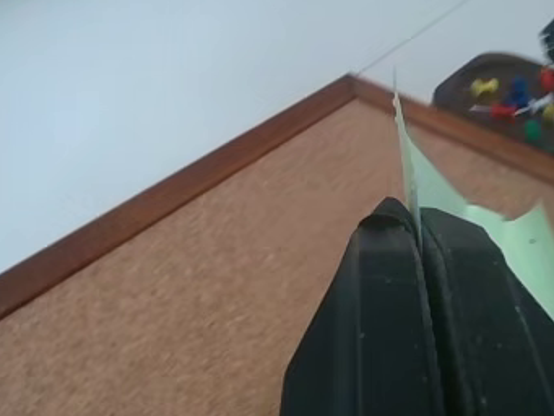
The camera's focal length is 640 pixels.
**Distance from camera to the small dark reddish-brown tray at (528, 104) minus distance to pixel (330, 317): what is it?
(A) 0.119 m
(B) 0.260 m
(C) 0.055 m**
B

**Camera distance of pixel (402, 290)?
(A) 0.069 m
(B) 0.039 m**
A

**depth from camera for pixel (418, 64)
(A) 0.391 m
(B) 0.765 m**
A

